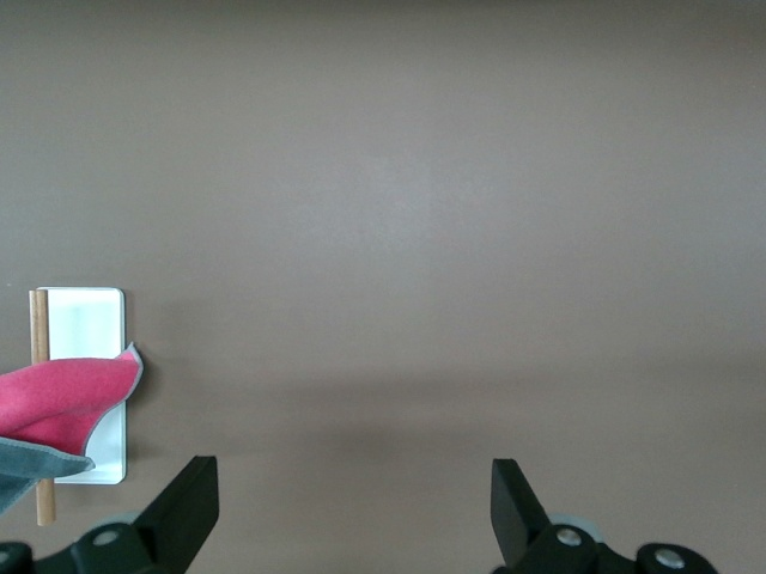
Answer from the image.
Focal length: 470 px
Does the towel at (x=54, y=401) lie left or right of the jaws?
left
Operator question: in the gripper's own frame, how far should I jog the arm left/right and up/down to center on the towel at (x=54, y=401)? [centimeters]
32.3 cm to the left, 7.3 cm down
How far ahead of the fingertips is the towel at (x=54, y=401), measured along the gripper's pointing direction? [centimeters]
29.1 cm
